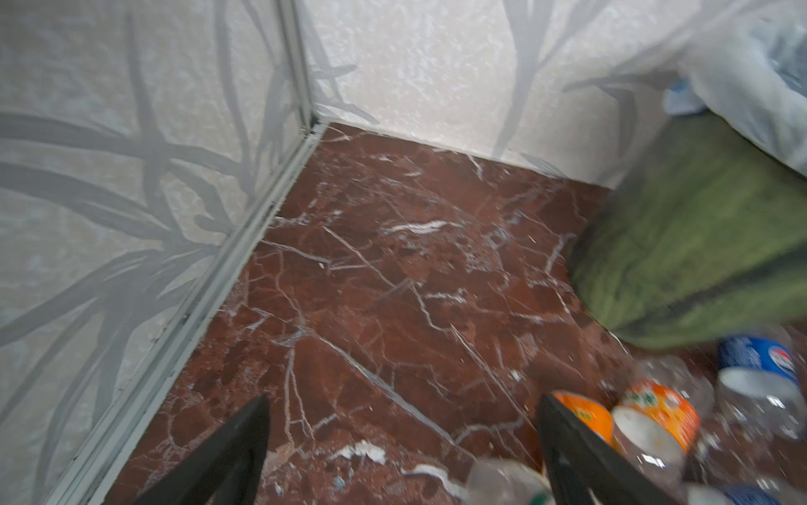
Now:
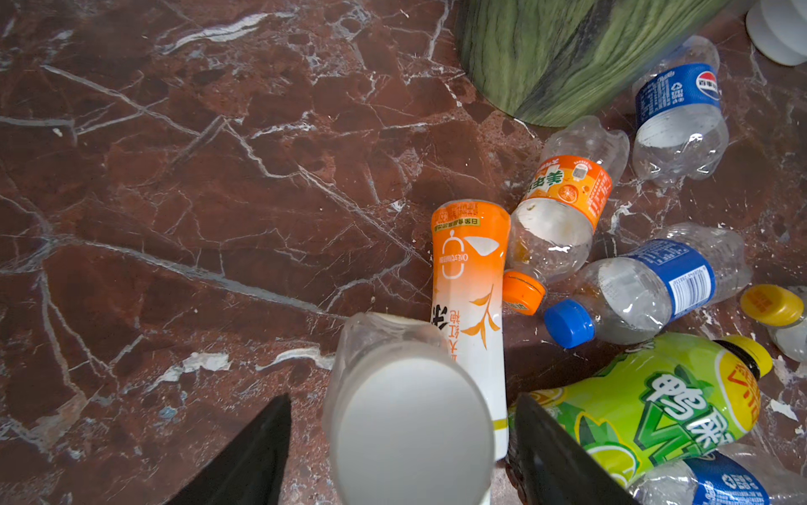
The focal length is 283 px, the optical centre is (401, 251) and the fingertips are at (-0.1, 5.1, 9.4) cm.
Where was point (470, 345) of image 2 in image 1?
out of view
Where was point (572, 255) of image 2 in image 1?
[664, 470]
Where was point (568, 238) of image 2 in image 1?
[660, 453]
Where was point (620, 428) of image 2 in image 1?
out of view
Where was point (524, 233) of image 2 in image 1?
[620, 435]
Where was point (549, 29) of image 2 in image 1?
[647, 297]
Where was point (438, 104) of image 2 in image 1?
[551, 306]
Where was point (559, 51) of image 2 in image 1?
[653, 311]
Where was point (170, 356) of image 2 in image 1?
[349, 437]
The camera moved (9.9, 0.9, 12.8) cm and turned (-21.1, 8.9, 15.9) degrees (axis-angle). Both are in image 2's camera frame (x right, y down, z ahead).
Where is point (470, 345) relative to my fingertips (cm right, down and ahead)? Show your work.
Match in image 1: out of view, so can't triangulate
Depth by eye ≈ 18.0 cm
Right of the camera ≈ 4.4 cm
Down from the camera ≈ 5.6 cm
Offset = (right, down, depth) − fingertips = (4.4, 5.6, 18.0) − (-0.1, 5.1, 9.4) = (4.5, 0.5, 8.6) cm
If I closed now, would that point be between the fingertips? no
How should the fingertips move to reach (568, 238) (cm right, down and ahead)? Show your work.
Match in image 1: (660, 453)
Lens distortion: small, but non-square pixels can throw off triangulation
Depth by eye ≈ 20.4 cm
Right of the camera = (x − centre x) × depth ÷ focal length = (568 − 401) × 20.4 ÷ 283 = 12.0 cm
Down from the camera = (y − centre y) × depth ÷ focal length = (238 − 251) × 20.4 ÷ 283 = -0.9 cm
Offset = (right, down, depth) − fingertips = (12.0, -0.9, 20.4) − (-0.1, 5.1, 9.4) = (12.1, -6.0, 11.0) cm
If I closed now, would that point be between the fingertips? no
